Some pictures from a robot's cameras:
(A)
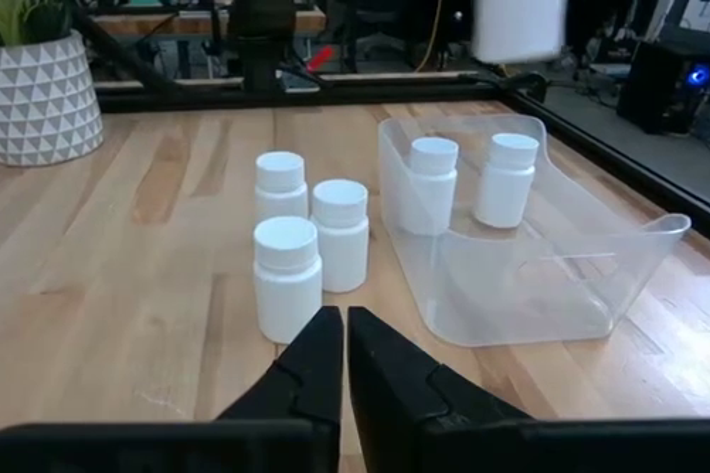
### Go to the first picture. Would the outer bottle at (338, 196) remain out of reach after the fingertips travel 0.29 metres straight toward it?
No.

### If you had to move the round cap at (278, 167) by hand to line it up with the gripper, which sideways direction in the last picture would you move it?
Right.

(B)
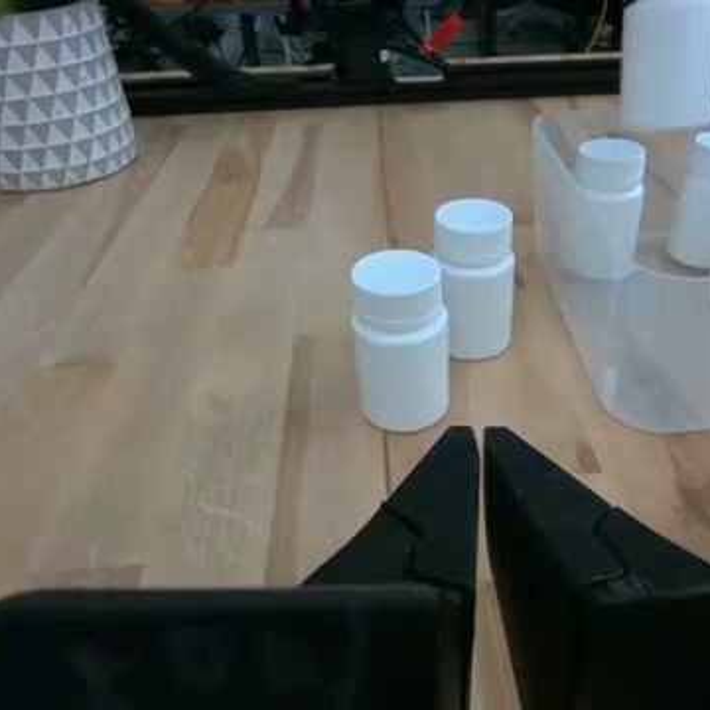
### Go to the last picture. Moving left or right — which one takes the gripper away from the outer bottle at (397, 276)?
Right.

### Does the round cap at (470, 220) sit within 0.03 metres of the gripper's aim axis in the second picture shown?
Yes.

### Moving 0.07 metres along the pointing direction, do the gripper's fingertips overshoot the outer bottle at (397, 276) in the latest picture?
No.

